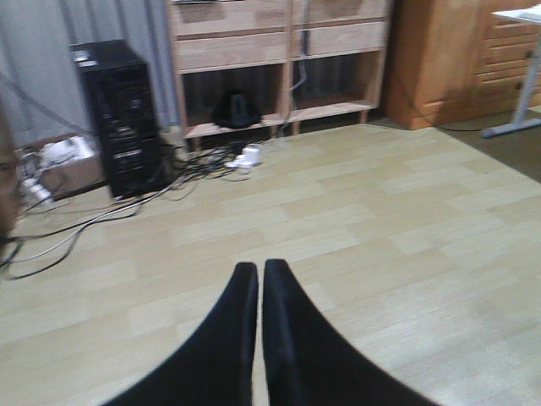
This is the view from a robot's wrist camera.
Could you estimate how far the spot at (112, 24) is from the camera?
2.15 m from the camera.
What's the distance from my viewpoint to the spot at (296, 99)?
It's roughly 2.60 m from the lens.
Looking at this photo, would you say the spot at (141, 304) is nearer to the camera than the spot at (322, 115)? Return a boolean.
True
